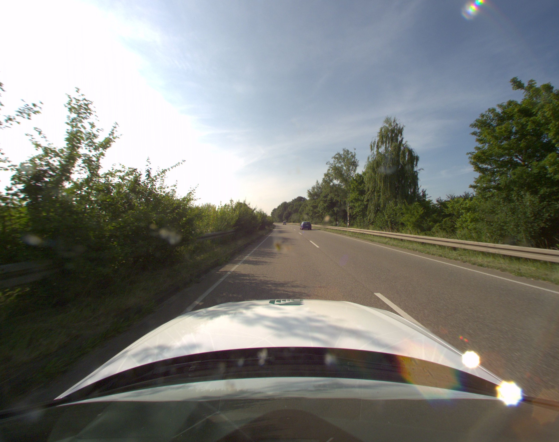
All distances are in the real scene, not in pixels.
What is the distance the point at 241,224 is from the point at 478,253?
12573mm

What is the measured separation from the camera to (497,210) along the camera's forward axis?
29.6 ft

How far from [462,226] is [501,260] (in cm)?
564

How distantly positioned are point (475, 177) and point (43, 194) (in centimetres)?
1615

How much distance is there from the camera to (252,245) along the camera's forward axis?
13.9 meters

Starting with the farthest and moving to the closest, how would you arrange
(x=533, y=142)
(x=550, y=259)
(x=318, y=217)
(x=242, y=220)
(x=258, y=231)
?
(x=318, y=217) > (x=258, y=231) > (x=242, y=220) > (x=533, y=142) > (x=550, y=259)

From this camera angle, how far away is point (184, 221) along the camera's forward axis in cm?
651

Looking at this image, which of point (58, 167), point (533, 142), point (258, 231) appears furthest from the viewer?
point (258, 231)

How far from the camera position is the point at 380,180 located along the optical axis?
70.3 ft

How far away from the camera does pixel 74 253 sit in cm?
337

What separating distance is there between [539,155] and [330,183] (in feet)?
95.4

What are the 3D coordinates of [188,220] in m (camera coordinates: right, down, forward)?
(-3.21, 0.01, 7.06)

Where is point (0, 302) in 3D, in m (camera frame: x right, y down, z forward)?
(-4.09, 1.18, 3.03)

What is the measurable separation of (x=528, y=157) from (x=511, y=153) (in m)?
0.60

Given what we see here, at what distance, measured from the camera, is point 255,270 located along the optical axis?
6568 millimetres

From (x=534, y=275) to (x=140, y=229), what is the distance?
947 centimetres

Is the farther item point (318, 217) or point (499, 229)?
point (318, 217)

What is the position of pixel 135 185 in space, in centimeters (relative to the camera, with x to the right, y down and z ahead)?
(-351, -81, 497)

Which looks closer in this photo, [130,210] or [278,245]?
[130,210]

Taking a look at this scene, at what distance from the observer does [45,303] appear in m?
3.10

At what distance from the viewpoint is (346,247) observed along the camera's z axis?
38.1ft

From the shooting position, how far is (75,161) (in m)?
3.84

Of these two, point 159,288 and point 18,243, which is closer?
point 18,243
